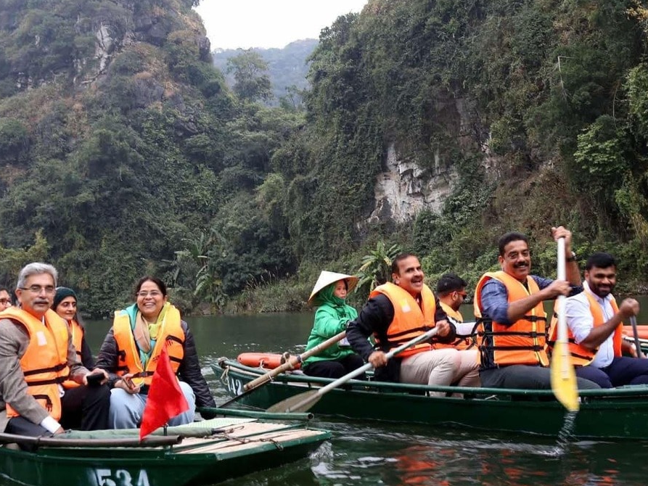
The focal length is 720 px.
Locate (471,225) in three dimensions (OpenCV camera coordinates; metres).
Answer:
(4.82, -0.58, 23.37)

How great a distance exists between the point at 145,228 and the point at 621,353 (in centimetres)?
3353

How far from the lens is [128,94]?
40.2 meters

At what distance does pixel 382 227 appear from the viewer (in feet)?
89.0

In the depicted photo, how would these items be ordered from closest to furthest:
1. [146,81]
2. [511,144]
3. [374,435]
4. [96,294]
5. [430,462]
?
[430,462]
[374,435]
[511,144]
[96,294]
[146,81]

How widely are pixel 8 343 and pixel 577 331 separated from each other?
344 centimetres

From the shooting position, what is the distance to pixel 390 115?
2646 centimetres

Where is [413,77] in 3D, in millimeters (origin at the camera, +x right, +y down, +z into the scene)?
(3170, -5859, 25376)

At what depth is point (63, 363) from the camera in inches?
168

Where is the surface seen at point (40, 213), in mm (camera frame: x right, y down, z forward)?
(-13768, -1425, 34873)

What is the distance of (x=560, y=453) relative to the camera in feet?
14.6

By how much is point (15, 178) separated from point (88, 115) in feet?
17.1

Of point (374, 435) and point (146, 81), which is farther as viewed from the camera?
point (146, 81)

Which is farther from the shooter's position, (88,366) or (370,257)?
(370,257)

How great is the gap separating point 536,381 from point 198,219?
114 ft

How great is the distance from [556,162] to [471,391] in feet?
54.2

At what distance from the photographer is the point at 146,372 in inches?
188

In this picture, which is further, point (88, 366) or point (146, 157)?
point (146, 157)

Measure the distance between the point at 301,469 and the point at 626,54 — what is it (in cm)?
1588

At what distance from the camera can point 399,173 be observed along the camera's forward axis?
87.9 feet

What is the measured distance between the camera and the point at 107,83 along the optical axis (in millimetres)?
40881

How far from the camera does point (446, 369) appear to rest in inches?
212

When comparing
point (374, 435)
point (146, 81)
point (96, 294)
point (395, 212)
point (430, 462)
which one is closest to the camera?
point (430, 462)
